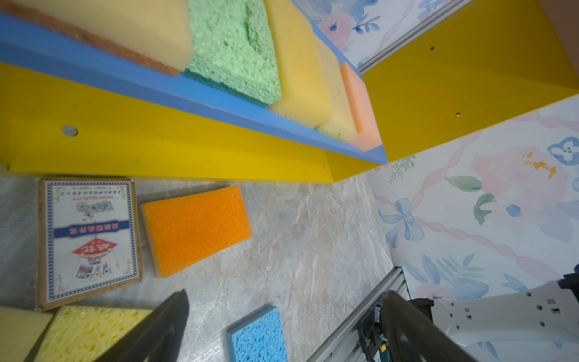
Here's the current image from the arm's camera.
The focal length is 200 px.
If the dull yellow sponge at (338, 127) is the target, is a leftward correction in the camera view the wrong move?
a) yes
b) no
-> a)
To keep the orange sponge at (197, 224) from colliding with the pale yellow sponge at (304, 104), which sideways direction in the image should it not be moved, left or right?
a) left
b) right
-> b)
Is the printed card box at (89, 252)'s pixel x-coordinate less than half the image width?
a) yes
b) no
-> a)
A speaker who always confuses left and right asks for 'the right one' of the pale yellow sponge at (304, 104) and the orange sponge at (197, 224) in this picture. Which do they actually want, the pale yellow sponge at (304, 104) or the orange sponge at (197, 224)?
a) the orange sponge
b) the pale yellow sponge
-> a)
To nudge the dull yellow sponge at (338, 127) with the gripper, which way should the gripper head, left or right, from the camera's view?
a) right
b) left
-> a)
